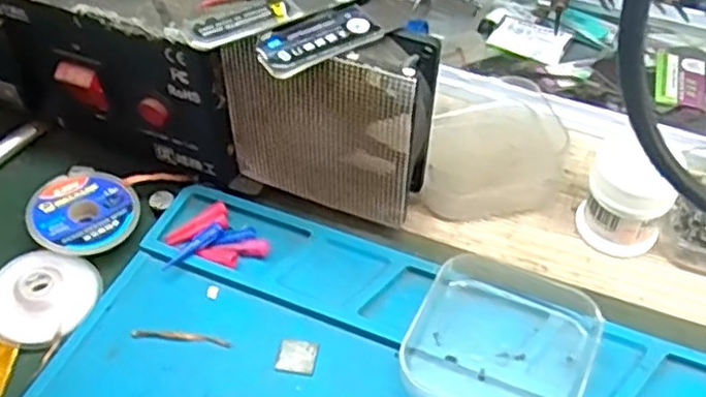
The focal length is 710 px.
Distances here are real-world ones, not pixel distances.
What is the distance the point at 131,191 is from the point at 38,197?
0.125 feet

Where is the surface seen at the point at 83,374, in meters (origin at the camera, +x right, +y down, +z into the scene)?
(-0.102, 0.066, 0.266)

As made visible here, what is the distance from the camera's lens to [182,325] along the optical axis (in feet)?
0.916

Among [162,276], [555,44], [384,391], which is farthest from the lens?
[555,44]

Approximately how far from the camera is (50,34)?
29.5cm

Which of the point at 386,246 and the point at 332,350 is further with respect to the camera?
the point at 386,246

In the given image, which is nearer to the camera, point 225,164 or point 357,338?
point 357,338

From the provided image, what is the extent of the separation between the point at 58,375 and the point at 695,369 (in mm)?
237

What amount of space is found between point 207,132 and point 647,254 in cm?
19.5

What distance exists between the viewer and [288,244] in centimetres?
30.3

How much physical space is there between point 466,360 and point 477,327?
1.5 centimetres

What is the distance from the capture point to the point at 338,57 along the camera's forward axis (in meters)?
0.250

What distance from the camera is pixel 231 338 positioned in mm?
275

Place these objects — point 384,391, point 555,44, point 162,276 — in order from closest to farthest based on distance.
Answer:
point 384,391
point 162,276
point 555,44

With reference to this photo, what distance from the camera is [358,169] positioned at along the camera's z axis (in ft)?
0.947

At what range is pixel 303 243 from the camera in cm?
30.2

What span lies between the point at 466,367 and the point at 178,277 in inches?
4.80

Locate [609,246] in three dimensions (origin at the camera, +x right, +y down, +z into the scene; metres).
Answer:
(0.111, 0.021, 0.305)

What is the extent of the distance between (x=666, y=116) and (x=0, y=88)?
319mm

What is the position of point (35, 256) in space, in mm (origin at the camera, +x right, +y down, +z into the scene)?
(-130, 24, 291)

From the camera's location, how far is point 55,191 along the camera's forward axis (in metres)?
0.310

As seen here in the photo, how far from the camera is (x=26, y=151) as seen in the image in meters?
0.345

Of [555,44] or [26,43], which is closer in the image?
[26,43]
